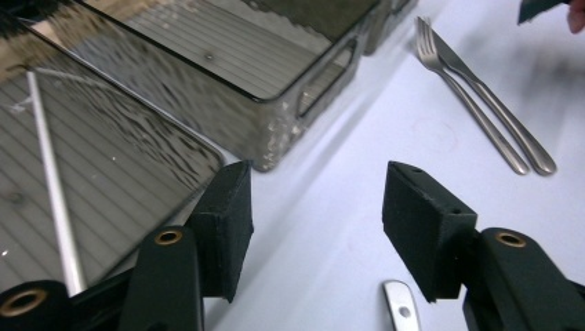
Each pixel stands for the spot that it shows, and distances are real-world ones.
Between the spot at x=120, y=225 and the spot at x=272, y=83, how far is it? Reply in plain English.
Straight-line distance, the spot at x=272, y=83 to the spot at x=120, y=225: 6.8 in.
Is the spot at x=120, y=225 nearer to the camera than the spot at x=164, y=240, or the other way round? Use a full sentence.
Weighing the spot at x=164, y=240 against the spot at x=120, y=225 for camera distance, the nearer is the spot at x=164, y=240.
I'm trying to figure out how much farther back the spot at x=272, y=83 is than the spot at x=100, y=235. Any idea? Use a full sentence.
In this image, the spot at x=272, y=83 is behind the spot at x=100, y=235 by roughly 3.5 in.
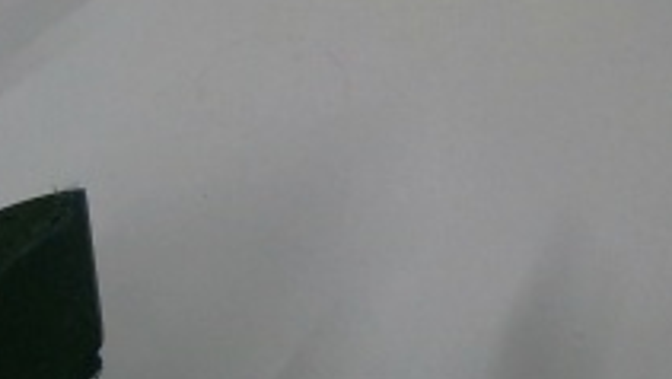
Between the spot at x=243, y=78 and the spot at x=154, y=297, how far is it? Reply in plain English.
Straight-line distance, the spot at x=154, y=297 to the spot at x=243, y=78: 2.6 in.
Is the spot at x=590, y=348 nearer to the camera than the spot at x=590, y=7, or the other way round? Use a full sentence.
Weighing the spot at x=590, y=7 against the spot at x=590, y=348 for camera distance, the nearer is the spot at x=590, y=348.
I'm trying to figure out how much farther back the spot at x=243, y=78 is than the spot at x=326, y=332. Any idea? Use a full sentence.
In this image, the spot at x=243, y=78 is behind the spot at x=326, y=332 by roughly 1.6 in.
